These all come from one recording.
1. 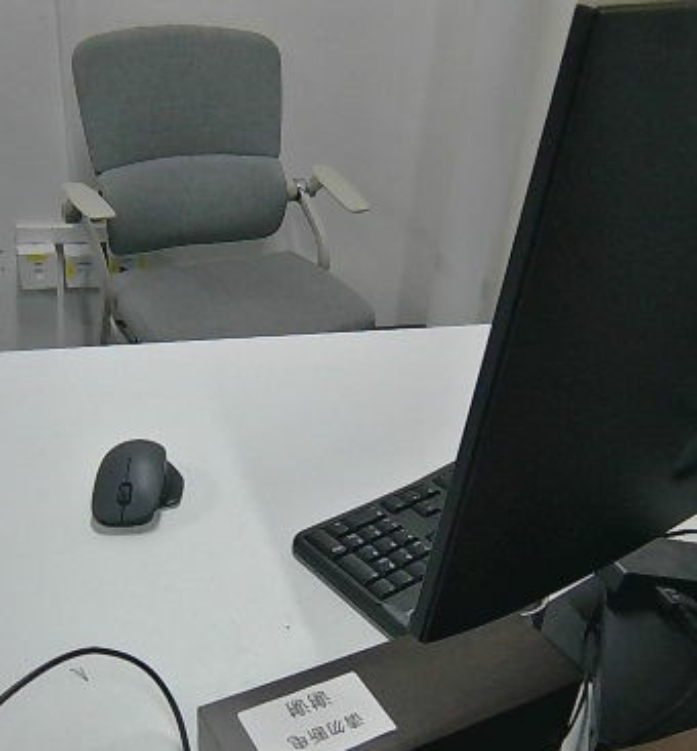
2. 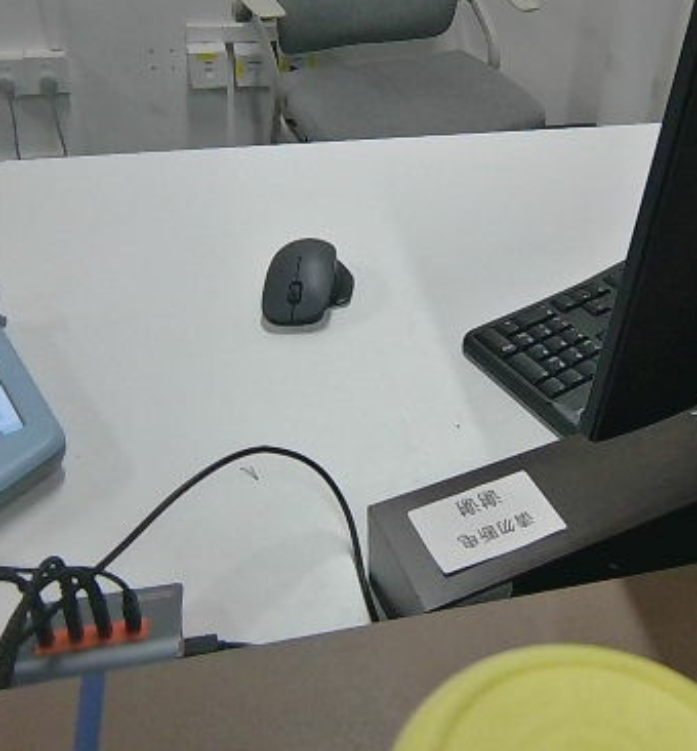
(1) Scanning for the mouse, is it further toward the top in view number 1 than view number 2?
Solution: no
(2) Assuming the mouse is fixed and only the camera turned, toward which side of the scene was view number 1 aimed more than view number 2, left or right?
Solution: right
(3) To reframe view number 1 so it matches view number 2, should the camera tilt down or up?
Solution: down
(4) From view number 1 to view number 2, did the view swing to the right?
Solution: no
